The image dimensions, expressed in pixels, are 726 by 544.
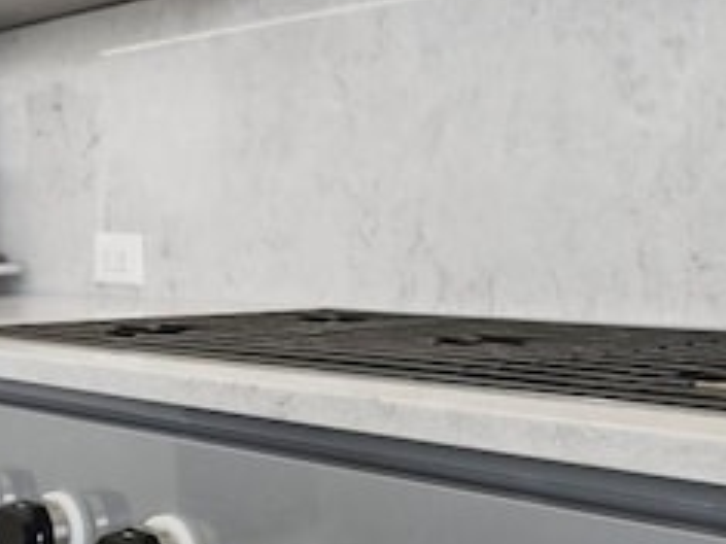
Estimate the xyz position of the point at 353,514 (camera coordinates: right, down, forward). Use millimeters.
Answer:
(-6, 146, 771)

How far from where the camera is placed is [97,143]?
2.10 metres

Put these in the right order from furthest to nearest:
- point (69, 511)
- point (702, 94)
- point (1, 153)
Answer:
point (1, 153) > point (702, 94) > point (69, 511)

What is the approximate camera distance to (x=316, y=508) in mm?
798

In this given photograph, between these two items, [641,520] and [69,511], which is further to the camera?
[69,511]

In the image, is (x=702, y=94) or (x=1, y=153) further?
(x=1, y=153)

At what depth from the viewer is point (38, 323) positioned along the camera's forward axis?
1.44 metres

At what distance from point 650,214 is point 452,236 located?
28 centimetres

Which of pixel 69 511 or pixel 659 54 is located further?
pixel 659 54

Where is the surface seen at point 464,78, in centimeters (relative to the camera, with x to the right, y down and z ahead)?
(12, -24, 156)

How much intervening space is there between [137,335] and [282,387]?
459 millimetres

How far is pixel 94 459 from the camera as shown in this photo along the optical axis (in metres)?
0.99

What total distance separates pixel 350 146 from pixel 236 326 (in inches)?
16.4

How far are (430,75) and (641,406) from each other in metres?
0.96

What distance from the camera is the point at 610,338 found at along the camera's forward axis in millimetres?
1193

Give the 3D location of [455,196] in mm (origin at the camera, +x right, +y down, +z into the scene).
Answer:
(114, -93, 1574)

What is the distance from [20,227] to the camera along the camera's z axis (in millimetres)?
2288

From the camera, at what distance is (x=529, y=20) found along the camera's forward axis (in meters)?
1.49

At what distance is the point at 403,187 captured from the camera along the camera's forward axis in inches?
64.4

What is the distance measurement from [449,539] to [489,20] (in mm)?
939

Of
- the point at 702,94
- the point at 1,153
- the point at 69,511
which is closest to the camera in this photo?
the point at 69,511

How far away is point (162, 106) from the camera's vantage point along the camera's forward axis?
1.98m

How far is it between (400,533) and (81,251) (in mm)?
1499
